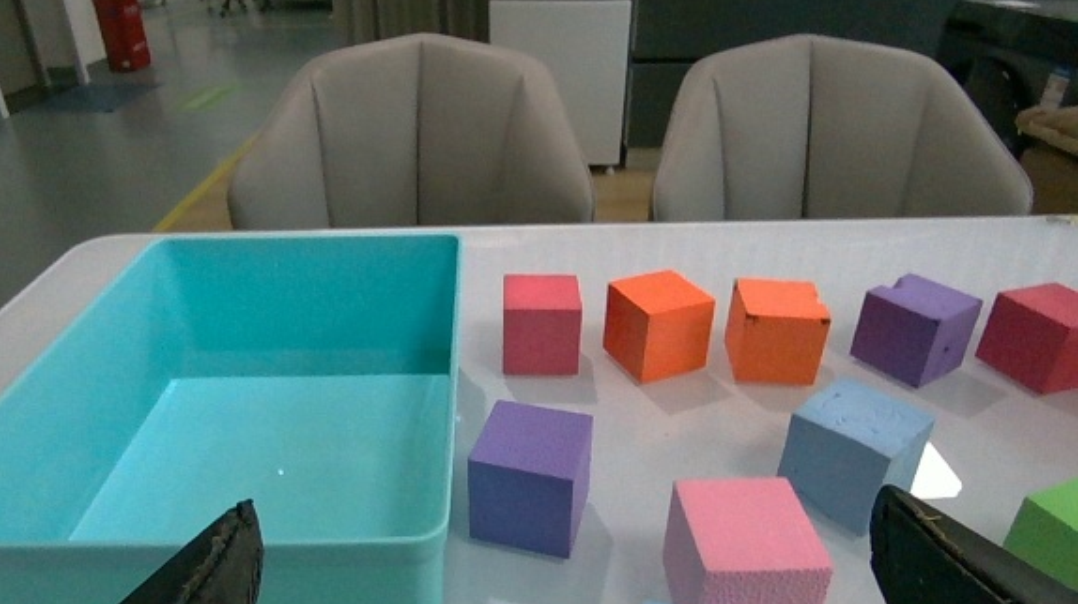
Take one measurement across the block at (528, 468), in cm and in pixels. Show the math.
Actual size ≈ 8.0 cm
Endpoints: (516, 546), (539, 407)
Size in pixels = √((539 - 516)² + (546 - 407)²) = 141 px
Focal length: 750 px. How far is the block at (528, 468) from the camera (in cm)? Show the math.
Distance = focal length · actual size / size in pixels = 750 · 8.0 / 141 = 42.6 cm
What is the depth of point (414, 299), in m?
0.589
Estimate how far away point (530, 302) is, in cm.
55.8
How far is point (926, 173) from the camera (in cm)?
99.1
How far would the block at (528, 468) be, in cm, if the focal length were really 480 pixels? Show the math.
Distance = focal length · actual size / size in pixels = 480 · 8.0 / 141 = 27.2 cm
